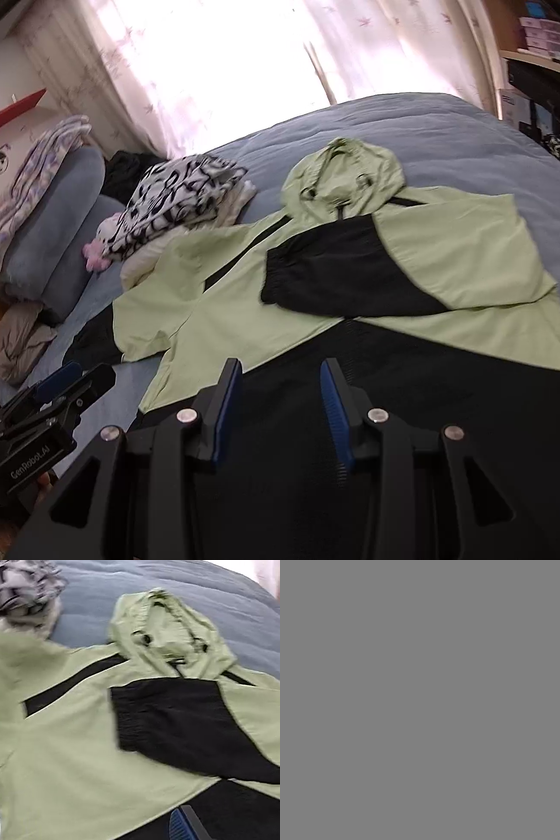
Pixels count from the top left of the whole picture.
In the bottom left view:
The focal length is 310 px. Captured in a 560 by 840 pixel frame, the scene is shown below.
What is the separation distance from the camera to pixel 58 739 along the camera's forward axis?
32.6 centimetres

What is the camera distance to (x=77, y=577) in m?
0.741

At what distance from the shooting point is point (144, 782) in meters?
0.311

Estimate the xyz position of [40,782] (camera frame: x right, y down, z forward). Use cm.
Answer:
(-9.3, 7.8, 27.4)

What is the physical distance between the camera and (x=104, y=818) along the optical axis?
26.5 centimetres

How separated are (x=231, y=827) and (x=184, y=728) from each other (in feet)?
0.466

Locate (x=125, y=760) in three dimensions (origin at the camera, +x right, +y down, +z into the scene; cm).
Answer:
(-1.5, 6.6, 33.2)

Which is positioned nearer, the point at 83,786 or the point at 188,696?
the point at 83,786

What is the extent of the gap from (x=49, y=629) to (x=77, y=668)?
0.103m

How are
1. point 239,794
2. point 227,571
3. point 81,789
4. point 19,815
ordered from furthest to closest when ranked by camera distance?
1. point 227,571
2. point 239,794
3. point 81,789
4. point 19,815

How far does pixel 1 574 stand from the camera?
37.1 cm

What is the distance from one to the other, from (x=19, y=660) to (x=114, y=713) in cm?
13.9

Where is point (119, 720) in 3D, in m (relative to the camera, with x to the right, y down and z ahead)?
(-0.025, 0.025, 0.379)

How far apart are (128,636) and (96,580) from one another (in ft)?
1.022

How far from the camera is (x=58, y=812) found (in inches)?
10.07

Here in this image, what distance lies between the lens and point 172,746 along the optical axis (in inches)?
14.15

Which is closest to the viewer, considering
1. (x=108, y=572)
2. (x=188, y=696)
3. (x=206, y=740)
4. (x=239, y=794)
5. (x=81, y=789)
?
(x=81, y=789)

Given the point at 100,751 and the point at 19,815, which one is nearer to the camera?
the point at 19,815

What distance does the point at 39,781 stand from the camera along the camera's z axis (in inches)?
10.81

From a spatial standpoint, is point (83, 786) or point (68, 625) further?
point (68, 625)

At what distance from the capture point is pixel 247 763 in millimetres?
375

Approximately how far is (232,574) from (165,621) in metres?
0.731

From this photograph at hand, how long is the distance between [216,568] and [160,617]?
0.703m
